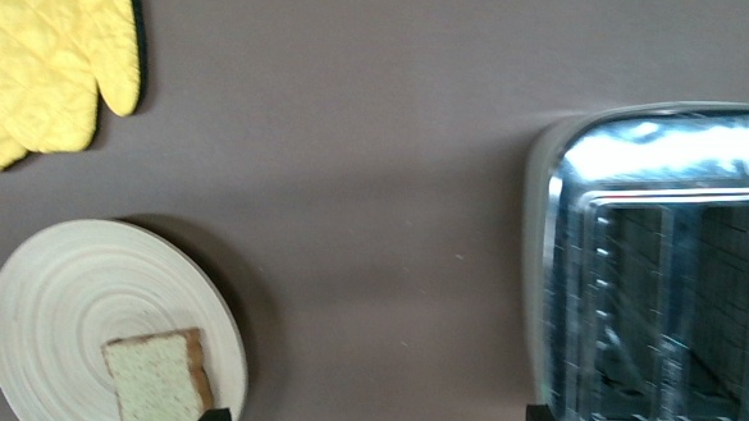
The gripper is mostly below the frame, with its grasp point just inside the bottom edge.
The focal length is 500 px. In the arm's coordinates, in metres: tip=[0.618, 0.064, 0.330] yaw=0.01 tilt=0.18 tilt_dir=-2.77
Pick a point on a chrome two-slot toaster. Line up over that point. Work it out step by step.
Chrome two-slot toaster: pixel (677, 297)
Going straight down, the gripper lands at: (455, 235)
Offset right in the image ~ 0.144 m
Offset up in the image ~ -0.002 m
Image right, in the arm's axes = (cos(yaw), sin(yaw)) = (cos(0.01), sin(0.01)) = (1.000, 0.010)
Image up, in the arm's axes = (-sin(yaw), cos(yaw)) = (-0.010, 1.000)
Move = offset right * image right + offset up * image up = 0.144 * (1.000, 0.010) + (-0.002) * (-0.010, 1.000) = (0.144, -0.001) m
New position = tip + move = (0.618, 0.064) + (0.144, -0.001) = (0.762, 0.063) m
Distance to move = sqrt(0.144**2 + (-0.001)**2) = 0.144 m
Already lined up (within 0.02 m)? 0.144 >= 0.02, so no
